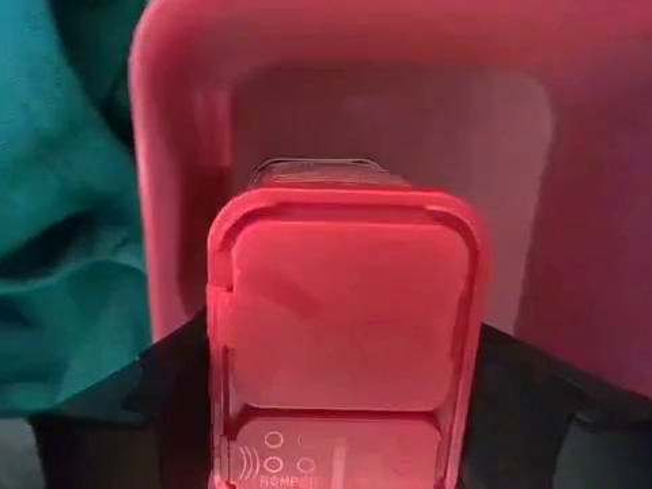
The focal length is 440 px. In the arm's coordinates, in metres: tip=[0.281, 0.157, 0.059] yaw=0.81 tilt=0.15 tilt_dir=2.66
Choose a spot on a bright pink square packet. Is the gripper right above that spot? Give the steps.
Bright pink square packet: at (342, 333)
Spot straight below the gripper: (325, 327)
Gap right in the image ≈ 0.001 m
Gap up in the image ≈ 0.012 m
Image right, in the arm's axes = (cos(yaw), sin(yaw)) = (cos(0.81), sin(0.81)) = (0.689, 0.724)
Image up, in the arm's axes = (-sin(yaw), cos(yaw)) = (-0.724, 0.689)
Move = gap right × image right + gap up × image up = 0.001 × (0.689, 0.724) + 0.012 × (-0.724, 0.689) = (-0.008, 0.009) m
Target = tip + move = (0.281, 0.157) + (-0.008, 0.009) = (0.273, 0.166) m
Distance to move = √((-0.008)² + 0.009²) = 0.012 m
Lined up (within 0.02 m)? 0.012 < 0.02, so yes
